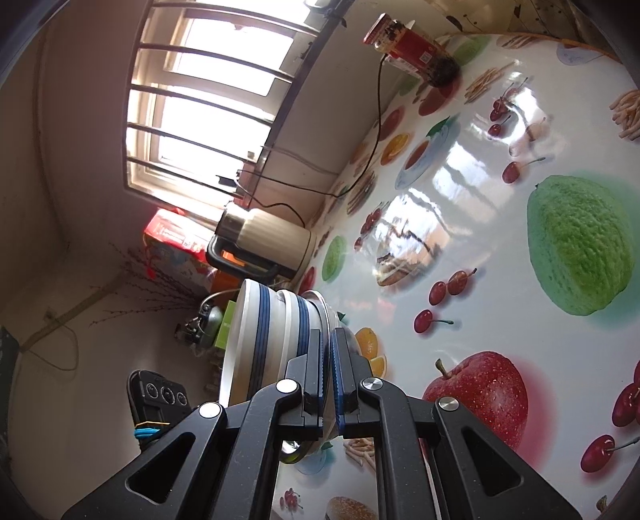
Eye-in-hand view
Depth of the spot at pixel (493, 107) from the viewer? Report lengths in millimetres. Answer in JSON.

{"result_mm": 156}

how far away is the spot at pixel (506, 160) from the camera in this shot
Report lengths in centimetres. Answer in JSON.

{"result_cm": 14}

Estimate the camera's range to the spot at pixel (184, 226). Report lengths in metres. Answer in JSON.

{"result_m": 0.78}

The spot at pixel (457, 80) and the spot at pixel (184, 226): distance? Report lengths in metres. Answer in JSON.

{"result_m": 0.88}

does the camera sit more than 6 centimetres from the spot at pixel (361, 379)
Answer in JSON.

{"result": true}

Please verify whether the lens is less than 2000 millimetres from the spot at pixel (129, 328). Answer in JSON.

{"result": true}

